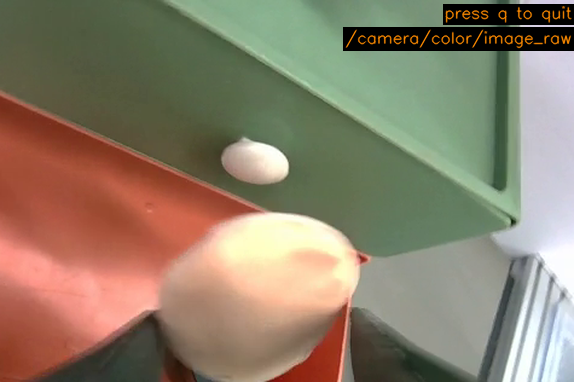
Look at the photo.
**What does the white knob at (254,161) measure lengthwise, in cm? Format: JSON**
{"answer_cm": 2.2}

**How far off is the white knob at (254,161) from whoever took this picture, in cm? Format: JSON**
{"answer_cm": 14.7}

